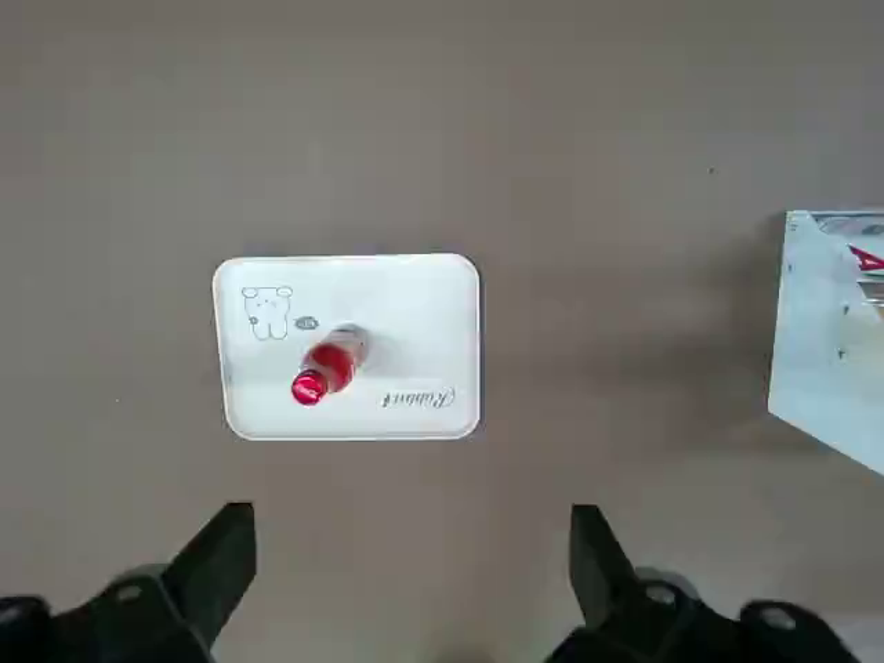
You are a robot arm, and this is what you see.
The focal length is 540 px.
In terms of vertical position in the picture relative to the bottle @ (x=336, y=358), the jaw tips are further down.
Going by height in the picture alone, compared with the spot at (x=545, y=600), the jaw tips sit higher.
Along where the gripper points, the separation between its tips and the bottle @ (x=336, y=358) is 0.349 meters.
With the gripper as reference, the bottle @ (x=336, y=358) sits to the left.
